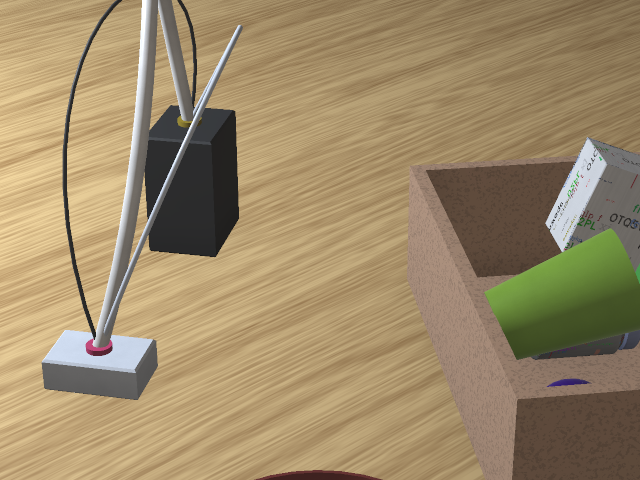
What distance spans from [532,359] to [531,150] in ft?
1.53

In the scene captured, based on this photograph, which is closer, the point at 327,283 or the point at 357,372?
the point at 357,372

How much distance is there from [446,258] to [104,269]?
0.38 metres

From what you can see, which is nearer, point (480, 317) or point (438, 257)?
point (480, 317)

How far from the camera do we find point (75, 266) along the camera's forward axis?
1222 mm

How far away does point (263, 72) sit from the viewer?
6.351ft

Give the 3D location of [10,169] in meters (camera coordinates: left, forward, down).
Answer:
(0.349, 1.663, -0.080)

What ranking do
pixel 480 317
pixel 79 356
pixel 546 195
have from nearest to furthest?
pixel 480 317
pixel 79 356
pixel 546 195

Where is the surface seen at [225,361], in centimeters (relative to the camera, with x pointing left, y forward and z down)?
(8.3, 129.5, 10.7)

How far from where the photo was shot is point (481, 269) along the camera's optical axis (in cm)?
142.1

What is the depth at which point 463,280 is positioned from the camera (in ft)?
3.85

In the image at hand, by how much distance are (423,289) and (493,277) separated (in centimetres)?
10.7

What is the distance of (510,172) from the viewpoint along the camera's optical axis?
1377mm

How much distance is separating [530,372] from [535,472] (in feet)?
0.74

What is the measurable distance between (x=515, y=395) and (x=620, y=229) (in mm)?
276

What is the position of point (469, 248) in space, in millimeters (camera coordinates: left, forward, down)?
(-143, 1408, 8)

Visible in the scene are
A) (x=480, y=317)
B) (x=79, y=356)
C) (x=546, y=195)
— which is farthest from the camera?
(x=546, y=195)

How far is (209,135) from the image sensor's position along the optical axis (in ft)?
4.69

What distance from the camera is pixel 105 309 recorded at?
124.0cm

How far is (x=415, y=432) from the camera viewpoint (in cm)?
119.6

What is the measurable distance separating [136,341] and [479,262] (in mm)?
351

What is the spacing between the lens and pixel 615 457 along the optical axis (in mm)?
1055
